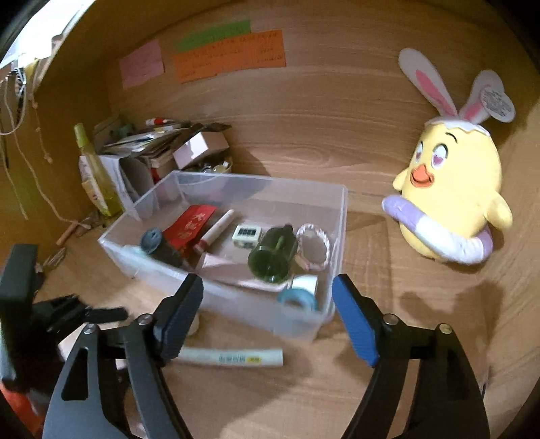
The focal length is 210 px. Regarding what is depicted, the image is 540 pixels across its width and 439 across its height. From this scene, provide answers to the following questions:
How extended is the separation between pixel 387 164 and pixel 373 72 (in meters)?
0.148

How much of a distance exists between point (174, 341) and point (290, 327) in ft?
0.340

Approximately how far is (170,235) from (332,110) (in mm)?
293

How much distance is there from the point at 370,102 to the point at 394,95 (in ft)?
0.132

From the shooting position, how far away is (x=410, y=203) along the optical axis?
18.2cm

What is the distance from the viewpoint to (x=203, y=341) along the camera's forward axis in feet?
0.577

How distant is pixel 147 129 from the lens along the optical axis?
0.386 m

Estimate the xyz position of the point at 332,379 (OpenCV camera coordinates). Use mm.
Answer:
(57, 134, 136)

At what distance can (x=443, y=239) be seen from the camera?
0.142 meters

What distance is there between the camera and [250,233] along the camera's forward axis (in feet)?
0.845

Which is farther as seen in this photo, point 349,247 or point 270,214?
point 270,214

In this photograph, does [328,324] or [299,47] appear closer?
[328,324]

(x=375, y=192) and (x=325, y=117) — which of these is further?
(x=375, y=192)

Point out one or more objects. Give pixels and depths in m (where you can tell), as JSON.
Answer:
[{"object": "blue tape roll", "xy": [299, 299], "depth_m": 0.183}, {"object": "yellow-green bottle", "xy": [95, 172], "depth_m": 0.277}, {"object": "dark green bottle", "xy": [272, 257], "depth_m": 0.185}, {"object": "pale glue stick", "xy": [233, 359], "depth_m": 0.149}, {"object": "clear plastic bin", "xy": [332, 216]}, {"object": "yellow bunny-eared plush", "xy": [452, 189]}]

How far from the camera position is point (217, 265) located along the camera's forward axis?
0.238 metres

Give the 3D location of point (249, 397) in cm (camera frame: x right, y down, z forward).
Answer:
(-1.5, 14.7, 13.1)

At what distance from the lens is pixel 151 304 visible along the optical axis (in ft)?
0.685

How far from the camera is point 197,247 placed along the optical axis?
24.9cm
